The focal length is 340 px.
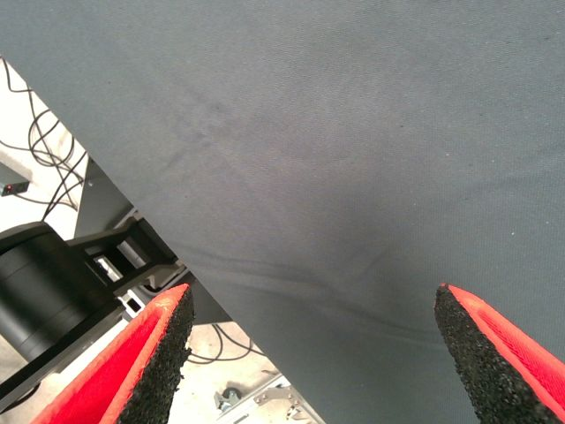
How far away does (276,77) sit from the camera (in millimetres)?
178

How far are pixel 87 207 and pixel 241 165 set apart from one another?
948mm

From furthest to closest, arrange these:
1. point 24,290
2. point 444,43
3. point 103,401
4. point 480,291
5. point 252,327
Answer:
1. point 24,290
2. point 252,327
3. point 480,291
4. point 444,43
5. point 103,401

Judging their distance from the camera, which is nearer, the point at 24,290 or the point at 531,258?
the point at 531,258

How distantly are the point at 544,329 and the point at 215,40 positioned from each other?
23.9cm

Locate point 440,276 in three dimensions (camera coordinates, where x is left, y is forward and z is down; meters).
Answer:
(-0.088, 0.190, 0.032)

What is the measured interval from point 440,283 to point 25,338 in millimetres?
474

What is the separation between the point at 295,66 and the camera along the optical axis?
0.175 meters

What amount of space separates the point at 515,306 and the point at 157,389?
192 mm

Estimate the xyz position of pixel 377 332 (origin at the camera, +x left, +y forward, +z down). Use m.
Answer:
(-0.057, 0.205, 0.069)

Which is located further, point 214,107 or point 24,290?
point 24,290

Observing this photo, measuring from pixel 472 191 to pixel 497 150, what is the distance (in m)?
0.023

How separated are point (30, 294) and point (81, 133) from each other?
0.322 meters

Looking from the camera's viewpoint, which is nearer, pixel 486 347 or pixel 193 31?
pixel 486 347

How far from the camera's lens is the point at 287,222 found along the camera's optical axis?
0.198 m

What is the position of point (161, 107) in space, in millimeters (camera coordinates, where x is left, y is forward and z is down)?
(70, 193, -64)

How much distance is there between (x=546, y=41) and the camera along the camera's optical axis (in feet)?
0.503

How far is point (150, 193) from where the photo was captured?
0.208 metres

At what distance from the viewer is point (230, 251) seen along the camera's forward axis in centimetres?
20.9

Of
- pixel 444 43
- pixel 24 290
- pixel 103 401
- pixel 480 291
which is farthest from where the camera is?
pixel 24 290

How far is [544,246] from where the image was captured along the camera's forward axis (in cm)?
17.6

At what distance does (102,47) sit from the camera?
7.51 inches

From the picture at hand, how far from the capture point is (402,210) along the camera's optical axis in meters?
0.184
